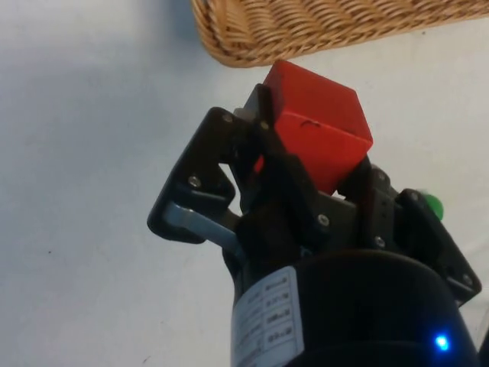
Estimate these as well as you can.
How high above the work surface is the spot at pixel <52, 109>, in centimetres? About 0.0 cm
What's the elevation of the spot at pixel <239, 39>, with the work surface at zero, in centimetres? About 5.7 cm
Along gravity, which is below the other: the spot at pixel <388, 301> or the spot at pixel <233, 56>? The spot at pixel <233, 56>
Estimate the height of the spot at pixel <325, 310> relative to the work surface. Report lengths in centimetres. About 30.0 cm
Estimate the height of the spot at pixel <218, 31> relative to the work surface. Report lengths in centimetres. About 6.7 cm
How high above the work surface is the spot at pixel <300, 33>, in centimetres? About 6.0 cm
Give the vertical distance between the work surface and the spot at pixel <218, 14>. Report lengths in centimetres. About 5.9 cm
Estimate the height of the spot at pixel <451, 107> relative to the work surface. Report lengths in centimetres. About 0.0 cm
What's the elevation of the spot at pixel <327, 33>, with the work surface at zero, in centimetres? About 6.6 cm
